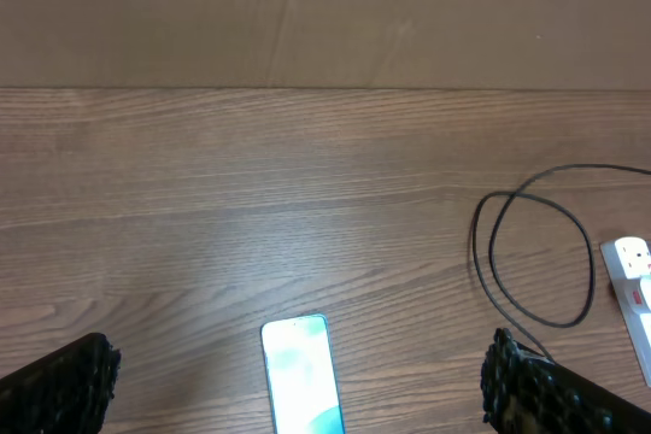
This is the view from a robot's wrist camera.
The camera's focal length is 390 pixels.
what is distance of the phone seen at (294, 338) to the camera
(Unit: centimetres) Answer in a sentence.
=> I'd say 44 cm.
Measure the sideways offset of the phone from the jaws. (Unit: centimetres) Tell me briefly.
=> About 1 cm to the left, I think.
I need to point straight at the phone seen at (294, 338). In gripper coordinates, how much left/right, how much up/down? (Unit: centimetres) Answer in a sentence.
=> Move 1 cm to the left and 24 cm down.
